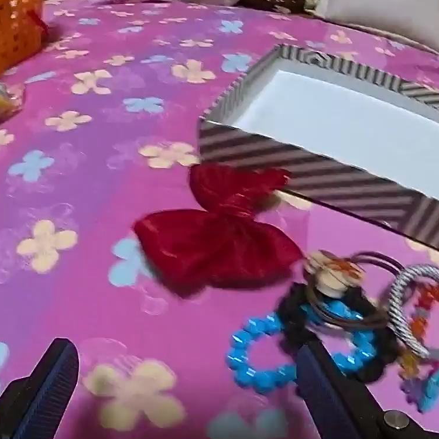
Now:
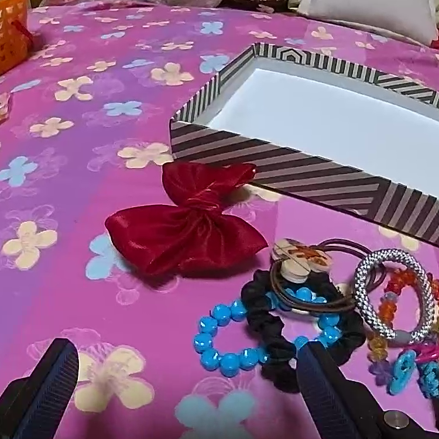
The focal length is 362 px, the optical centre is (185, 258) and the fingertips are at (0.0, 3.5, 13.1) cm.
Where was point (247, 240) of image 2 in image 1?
[283, 251]
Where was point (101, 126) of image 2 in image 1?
[121, 122]
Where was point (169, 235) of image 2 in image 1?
[201, 243]
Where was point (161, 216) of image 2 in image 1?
[193, 222]
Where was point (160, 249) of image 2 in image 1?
[192, 258]
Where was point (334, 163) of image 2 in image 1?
[367, 173]
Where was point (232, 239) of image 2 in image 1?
[267, 249]
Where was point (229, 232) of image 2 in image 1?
[263, 242]
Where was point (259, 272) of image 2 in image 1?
[295, 285]
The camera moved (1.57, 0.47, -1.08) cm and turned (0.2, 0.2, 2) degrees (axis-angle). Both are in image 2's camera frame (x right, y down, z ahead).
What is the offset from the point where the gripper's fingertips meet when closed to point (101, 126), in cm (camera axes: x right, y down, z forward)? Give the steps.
Same point in image 1: (121, 122)
Lens distortion: too large to triangulate
Depth ≈ 31.1 cm
Right of the camera ≈ -7.8 cm
Down from the camera ≈ -12.2 cm
Offset = (right, down, depth) − fingertips = (-7.8, -12.2, 31.1) − (0.0, 3.5, 13.1) = (-7.8, -15.7, 18.0) cm
Between the fingers? no
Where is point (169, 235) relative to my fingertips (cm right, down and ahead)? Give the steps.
Same point in image 1: (201, 243)
Lens distortion: small
Without the rotation = (201, 243) rotated by (-0.2, -0.2, -2) degrees = (199, 244)
Parallax in x = 199 − 169 = 30 px
Pixels from centre = 199 − 185 = 14 px
Depth = (focal length × move right − pixels from centre × move ahead) / parallax = (362 × 1.57 − 14 × (-1.08)) / 30 = (568.34 − (-15.12)) / 30 = 583.46 / 30 = 19.4 cm
Right of the camera = (x − centre x) × depth / focal length = (169 − 185) × 19.4 / 362 = -0.9 cm
Down from the camera = (y − centre y) × depth / focal length = (235 − 258) × 19.4 / 362 = -1.2 cm
Offset = (right, down, depth) − fingertips = (-0.9, -1.2, 19.4) − (0.0, 3.5, 13.1) = (-0.9, -4.7, 6.3) cm
Between the fingers? no
